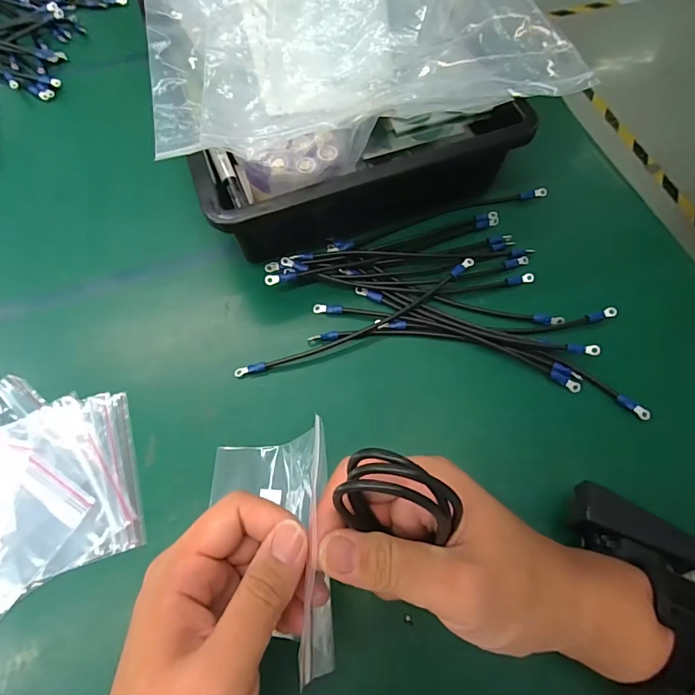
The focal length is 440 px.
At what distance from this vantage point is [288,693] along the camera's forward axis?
269mm

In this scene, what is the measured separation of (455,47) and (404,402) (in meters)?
0.290

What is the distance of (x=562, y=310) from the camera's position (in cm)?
37.4

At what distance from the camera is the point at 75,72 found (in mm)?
511

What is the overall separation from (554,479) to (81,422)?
0.364 metres

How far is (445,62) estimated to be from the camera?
359 millimetres

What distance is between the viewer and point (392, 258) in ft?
1.312

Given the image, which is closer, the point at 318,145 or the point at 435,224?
the point at 318,145

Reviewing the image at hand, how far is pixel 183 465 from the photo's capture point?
331 millimetres

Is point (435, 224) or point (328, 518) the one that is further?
point (435, 224)

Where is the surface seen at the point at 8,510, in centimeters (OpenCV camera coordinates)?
(-24.5, 11.8, 31.5)

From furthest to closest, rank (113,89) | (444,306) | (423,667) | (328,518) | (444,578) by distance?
(113,89) > (444,306) > (423,667) > (328,518) > (444,578)

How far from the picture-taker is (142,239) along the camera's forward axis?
419 millimetres

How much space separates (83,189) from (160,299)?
0.161 metres

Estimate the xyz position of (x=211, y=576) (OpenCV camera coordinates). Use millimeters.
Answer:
(-64, 108, 206)

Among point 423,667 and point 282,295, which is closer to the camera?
point 423,667

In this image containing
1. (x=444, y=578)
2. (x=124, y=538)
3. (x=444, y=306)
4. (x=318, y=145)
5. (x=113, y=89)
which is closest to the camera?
(x=444, y=578)

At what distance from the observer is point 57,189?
44.1 cm

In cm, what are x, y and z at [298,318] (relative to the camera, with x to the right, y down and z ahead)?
(-4.3, -2.6, 38.3)

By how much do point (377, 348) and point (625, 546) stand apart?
20.9 centimetres

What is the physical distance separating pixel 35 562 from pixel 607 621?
0.352 metres

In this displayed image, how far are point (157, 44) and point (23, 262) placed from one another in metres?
0.243

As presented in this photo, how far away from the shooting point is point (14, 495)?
319mm
